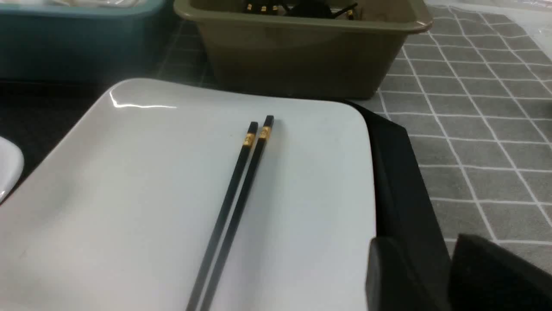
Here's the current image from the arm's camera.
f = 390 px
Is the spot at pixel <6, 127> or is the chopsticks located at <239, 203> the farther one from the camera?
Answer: The spot at pixel <6, 127>
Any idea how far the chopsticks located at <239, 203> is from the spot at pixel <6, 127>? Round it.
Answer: 22 centimeters
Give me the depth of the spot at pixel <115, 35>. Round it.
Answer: 35 centimeters
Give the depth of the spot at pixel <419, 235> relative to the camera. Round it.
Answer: 24 centimeters
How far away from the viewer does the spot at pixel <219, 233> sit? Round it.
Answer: 26 centimeters
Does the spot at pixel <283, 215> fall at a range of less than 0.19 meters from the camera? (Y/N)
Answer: N
